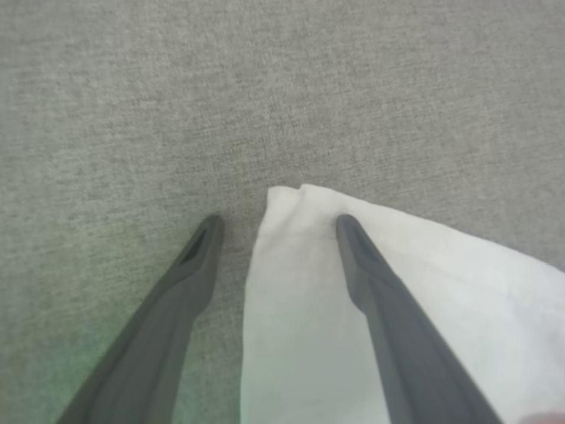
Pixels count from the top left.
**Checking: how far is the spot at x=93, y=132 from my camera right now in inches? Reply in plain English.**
Looks like 3.7 inches.

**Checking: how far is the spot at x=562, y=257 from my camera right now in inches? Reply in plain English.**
Looks like 4.4 inches.

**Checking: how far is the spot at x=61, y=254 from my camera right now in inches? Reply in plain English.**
Looks like 3.6 inches.

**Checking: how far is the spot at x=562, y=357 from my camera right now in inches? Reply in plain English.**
Looks like 4.4 inches.

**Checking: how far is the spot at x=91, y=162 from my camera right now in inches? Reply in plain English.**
Looks like 3.7 inches.

